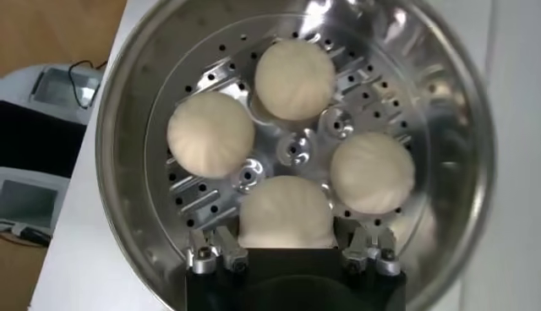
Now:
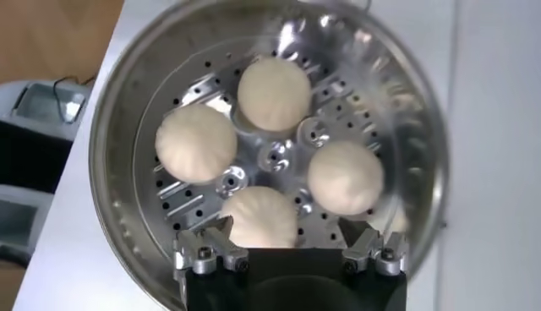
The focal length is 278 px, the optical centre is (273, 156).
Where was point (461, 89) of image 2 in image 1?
[498, 72]
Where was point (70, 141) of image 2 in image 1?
[85, 127]
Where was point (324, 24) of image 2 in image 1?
[352, 1]
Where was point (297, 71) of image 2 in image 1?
[320, 54]
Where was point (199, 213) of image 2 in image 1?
[213, 209]
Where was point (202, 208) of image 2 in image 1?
[217, 204]
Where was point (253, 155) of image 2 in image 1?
[271, 147]
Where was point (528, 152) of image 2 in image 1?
out of view
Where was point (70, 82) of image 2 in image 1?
[85, 66]
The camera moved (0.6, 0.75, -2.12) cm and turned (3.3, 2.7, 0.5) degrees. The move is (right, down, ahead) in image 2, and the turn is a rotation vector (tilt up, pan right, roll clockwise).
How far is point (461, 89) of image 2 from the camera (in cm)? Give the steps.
Match in image 1: (498, 72)
Lens distortion: small
With the camera's turn undone = (498, 72) rotated by (-3.3, -2.7, -0.5) degrees = (473, 90)
Shift in x = 473 - 461 = 12 px
Pixels from centre = 473 - 273 = 200 px
Depth = (focal length · move right - pixels from centre · move ahead) / shift = (278 · 0.6 - 200 · (-2.12)) / 12 = (166.8 - (-424)) / 12 = 590.8 / 12 = 49.2 cm
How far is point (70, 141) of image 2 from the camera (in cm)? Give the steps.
Match in image 1: (85, 127)
Lens distortion: small
With the camera's turn undone = (85, 127) rotated by (-3.3, -2.7, -0.5) degrees = (66, 144)
Shift in x = 66 - 70 = -4 px, too small to triangulate
Depth ≈ 86.7 cm
